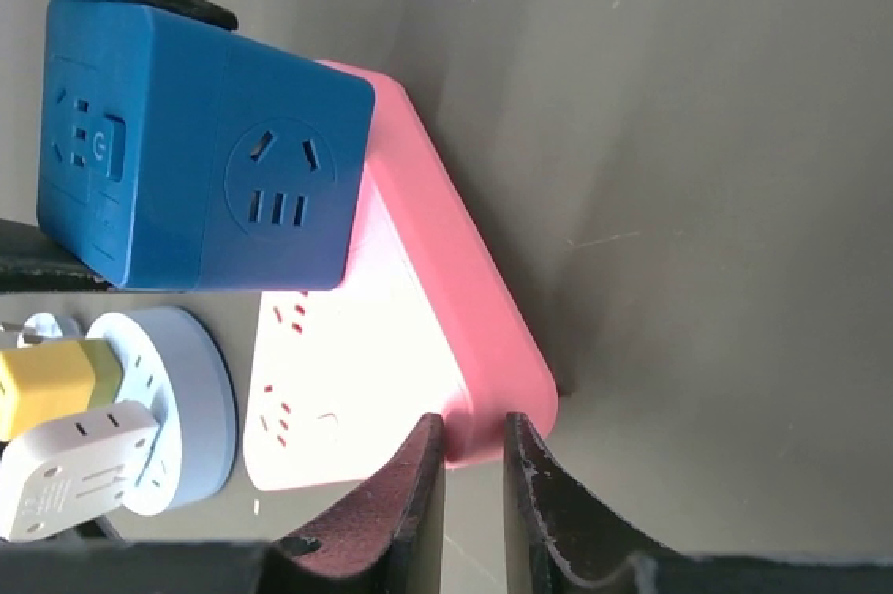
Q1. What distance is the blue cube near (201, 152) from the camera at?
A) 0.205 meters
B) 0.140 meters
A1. B)

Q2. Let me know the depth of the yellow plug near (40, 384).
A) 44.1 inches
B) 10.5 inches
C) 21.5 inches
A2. B)

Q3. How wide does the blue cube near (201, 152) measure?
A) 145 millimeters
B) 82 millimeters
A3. B)

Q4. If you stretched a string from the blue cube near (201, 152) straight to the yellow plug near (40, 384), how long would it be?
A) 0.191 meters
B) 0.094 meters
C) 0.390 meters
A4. A)

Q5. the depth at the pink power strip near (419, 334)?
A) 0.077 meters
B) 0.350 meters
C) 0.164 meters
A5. C)

